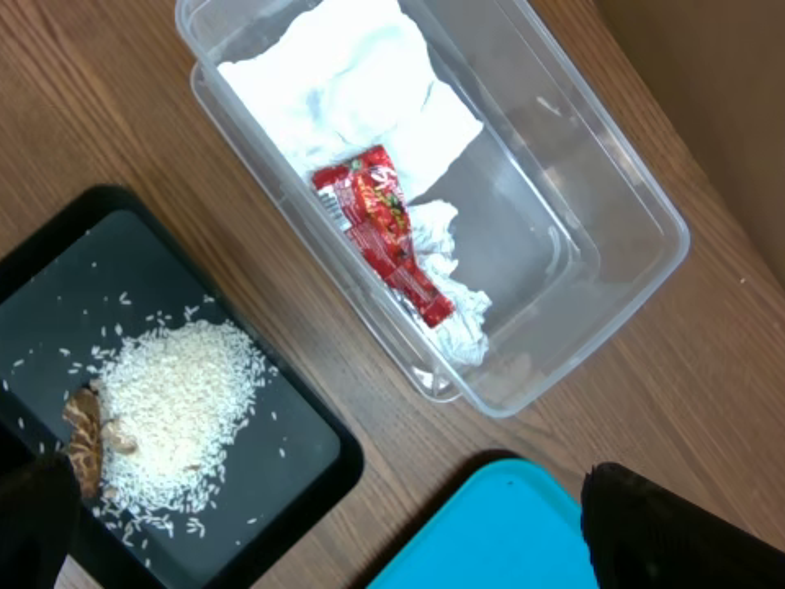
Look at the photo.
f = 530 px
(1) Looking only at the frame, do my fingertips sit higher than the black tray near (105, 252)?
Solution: No.
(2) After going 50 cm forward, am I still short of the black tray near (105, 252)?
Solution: no
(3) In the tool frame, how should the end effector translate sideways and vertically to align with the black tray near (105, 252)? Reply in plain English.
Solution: In gripper coordinates, pointing the fingers straight at the black tray near (105, 252) calls for a shift of 16.6 cm to the left and 6.7 cm down.
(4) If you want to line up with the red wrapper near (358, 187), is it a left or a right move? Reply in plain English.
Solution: The side of the gripper that the red wrapper near (358, 187) is on is the right.
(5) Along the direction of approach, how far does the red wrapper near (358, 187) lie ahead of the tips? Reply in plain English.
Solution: Along where the gripper points, the separation between its tips and the red wrapper near (358, 187) is 30.4 cm.
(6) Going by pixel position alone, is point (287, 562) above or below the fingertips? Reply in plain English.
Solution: In the image, point (287, 562) is below the fingertips.
